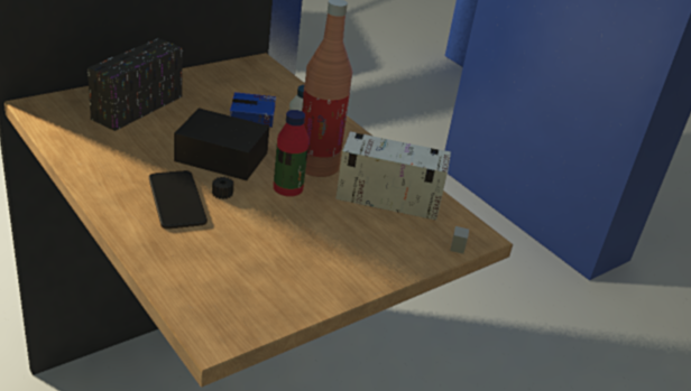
- Compute the depth of pixel <114, 124> in camera coordinates.
Options: 0.38 m | 0.74 m | 1.44 m
- 1.44 m
- Camera-to-phone near <177, 199> range?
Options: 1.29 m | 2.43 m | 4.60 m
- 1.29 m
- From where this photo was taken, how far away is the box near <254, 108>?
Options: 2.78 m | 1.52 m | 5.08 m | 9.27 m
- 1.52 m
- What is the distance between the camera and pixel <367, 166>?
Options: 0.73 m | 1.31 m
- 1.31 m
